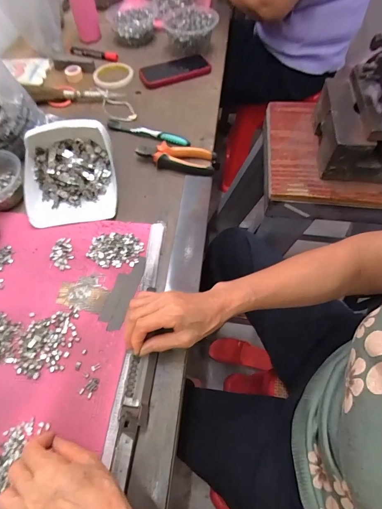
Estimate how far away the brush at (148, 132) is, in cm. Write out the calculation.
Edge pixels: (107, 123), (191, 144)
Real size across the line of sight: about 17.6 cm
Size in the image = sqrt((191 - 107)^2 + (144 - 123)^2) = 87 px
Focal length: about 300 px
Distance from the camera = focal length * real size / size in the image = 300 * 17.6 / 87 = 60.7 cm
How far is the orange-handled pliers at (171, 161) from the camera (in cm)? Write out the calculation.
Edge pixels: (135, 150), (216, 164)
Real size across the line of sight: about 15.6 cm
Size in the image = sqrt((216 - 135)^2 + (164 - 150)^2) = 82 px
Distance from the camera = focal length * real size / size in the image = 300 * 15.6 / 82 = 57.1 cm
